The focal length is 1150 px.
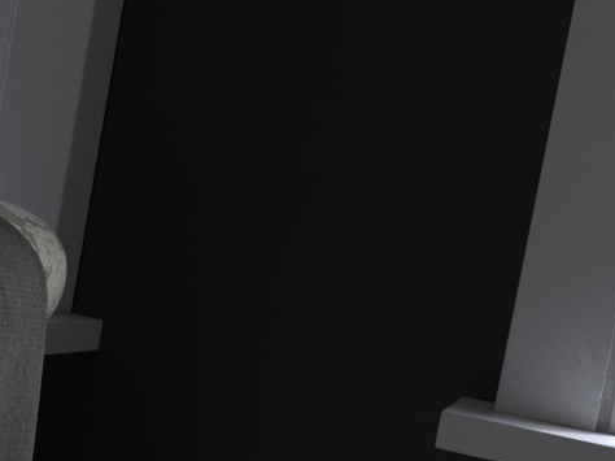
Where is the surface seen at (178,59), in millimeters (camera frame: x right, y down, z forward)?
(-274, -361, 2455)

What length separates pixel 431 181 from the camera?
90.9 inches

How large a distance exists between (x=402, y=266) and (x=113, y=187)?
2.14 feet

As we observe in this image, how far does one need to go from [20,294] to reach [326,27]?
3.86 feet

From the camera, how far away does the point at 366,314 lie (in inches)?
91.4

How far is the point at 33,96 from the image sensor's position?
2380mm

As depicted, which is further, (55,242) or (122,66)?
(122,66)

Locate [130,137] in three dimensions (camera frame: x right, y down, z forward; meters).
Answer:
(-0.38, -0.20, 2.47)

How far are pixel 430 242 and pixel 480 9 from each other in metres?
0.46

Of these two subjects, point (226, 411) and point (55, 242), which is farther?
point (226, 411)

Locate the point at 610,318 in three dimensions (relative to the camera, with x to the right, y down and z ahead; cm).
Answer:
(54, 16, 207)

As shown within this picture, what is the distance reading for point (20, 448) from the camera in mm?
1414

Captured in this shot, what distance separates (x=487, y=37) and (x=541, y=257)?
47 cm

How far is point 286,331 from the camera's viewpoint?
236 centimetres

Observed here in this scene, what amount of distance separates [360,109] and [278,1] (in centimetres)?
29

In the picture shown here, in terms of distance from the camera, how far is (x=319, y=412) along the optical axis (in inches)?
92.0

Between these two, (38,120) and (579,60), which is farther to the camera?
(38,120)

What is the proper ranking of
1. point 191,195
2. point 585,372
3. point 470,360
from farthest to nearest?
point 191,195, point 470,360, point 585,372

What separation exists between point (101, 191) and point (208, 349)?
0.42 m

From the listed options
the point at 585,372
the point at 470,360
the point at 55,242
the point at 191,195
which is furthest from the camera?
the point at 191,195

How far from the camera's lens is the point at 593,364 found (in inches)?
81.8

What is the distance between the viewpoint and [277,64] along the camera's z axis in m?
2.40

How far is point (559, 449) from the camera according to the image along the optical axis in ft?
6.33
